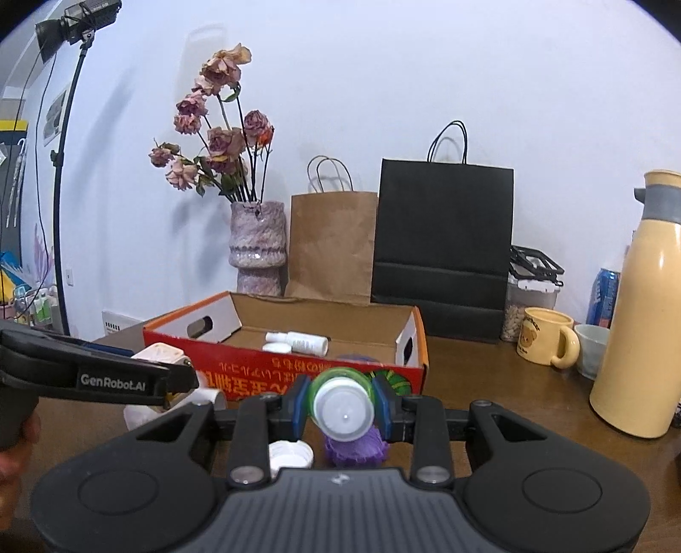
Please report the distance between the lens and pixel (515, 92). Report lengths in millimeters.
514 millimeters
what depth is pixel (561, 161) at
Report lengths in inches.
20.6 inches
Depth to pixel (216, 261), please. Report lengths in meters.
0.852 meters
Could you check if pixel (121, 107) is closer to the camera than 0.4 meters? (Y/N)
N
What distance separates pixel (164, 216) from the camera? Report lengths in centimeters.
88.5 centimeters
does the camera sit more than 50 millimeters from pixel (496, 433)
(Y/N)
Y
